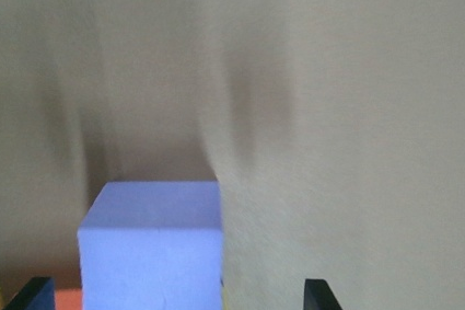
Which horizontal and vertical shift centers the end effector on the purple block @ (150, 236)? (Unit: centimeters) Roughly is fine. left by 1, up by 3
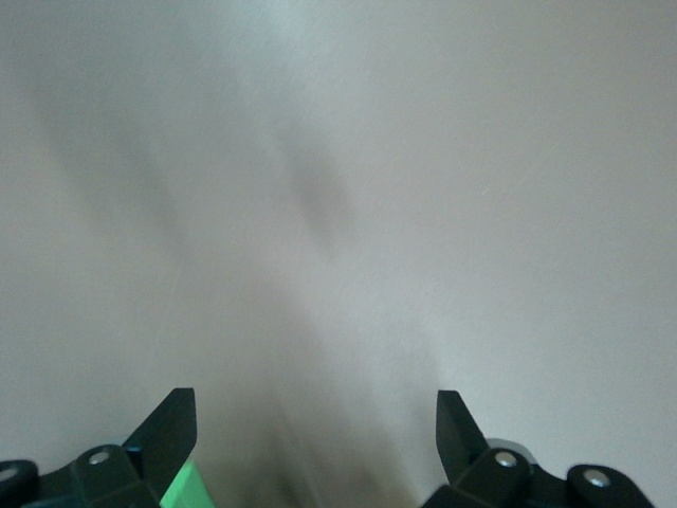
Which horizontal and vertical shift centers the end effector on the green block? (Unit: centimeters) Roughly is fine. left by 9, down by 10
